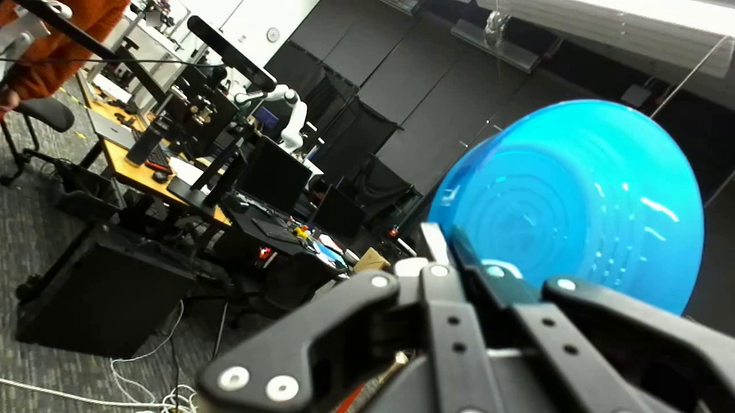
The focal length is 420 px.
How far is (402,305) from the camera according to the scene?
0.391 feet

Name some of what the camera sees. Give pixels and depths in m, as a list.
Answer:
- blue bowl (565, 213): 0.201 m

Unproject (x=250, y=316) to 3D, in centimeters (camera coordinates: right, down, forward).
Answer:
(-81.3, 75.7, 289.5)

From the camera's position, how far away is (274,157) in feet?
8.946

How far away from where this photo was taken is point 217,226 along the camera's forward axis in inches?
86.43

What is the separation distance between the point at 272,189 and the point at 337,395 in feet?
9.215

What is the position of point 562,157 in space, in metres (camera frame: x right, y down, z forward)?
(0.090, -0.023, 0.195)

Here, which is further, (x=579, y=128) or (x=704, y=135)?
(x=704, y=135)

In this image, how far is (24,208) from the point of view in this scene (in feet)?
7.727

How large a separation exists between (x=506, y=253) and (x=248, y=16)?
21.872 feet

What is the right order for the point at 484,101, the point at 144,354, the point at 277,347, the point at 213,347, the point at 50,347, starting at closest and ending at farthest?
the point at 277,347 → the point at 50,347 → the point at 144,354 → the point at 213,347 → the point at 484,101

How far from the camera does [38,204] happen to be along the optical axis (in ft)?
8.127

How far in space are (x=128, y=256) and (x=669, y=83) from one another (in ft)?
15.078

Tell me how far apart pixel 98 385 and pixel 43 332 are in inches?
11.59

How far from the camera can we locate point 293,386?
8.4 centimetres

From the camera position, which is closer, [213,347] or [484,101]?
[213,347]

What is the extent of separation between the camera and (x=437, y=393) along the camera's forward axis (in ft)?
0.240

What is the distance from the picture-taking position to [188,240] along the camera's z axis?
246.4 cm
